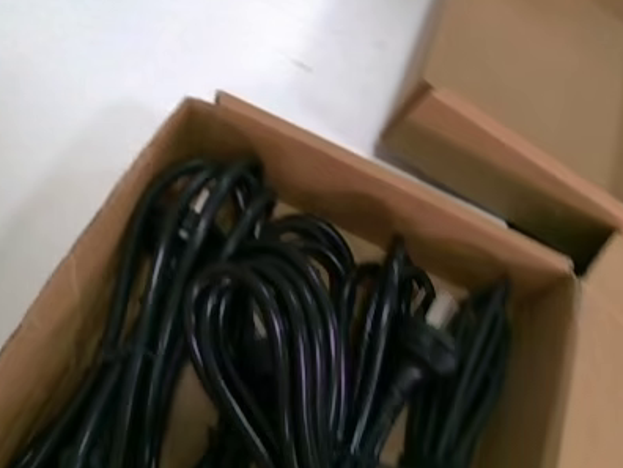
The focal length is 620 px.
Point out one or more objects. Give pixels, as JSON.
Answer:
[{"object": "cords", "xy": [288, 347]}]

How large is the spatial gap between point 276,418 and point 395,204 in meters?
0.110

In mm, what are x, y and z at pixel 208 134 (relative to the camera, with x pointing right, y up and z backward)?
(-46, 44, -278)

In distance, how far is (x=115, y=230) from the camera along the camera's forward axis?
25.1 centimetres

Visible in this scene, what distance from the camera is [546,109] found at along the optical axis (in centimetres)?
39.0

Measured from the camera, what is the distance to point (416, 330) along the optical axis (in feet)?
0.840

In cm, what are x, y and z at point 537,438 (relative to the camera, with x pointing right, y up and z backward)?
(9.3, -8.4, -25.0)

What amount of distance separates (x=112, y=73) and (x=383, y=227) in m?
0.160

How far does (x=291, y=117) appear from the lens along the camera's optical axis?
33.7cm

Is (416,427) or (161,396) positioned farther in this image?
(416,427)

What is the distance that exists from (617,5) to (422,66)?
0.777 feet

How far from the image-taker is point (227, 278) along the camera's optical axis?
0.787ft

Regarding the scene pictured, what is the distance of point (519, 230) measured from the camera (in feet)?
1.137

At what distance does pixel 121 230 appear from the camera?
255 mm

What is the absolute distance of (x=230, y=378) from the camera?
23.3cm

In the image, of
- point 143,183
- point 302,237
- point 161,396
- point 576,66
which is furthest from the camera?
point 576,66

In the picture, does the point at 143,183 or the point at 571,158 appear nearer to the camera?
the point at 143,183

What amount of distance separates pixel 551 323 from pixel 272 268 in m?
0.132
